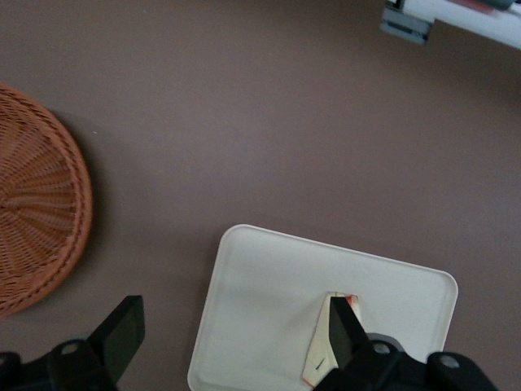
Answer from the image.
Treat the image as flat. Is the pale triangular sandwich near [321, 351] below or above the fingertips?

below

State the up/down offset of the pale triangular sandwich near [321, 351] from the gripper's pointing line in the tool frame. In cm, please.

down 22.4

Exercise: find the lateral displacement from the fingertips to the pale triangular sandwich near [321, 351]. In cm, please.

right 10.1

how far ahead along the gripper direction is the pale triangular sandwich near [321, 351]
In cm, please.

27.4

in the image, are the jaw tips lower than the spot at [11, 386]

no

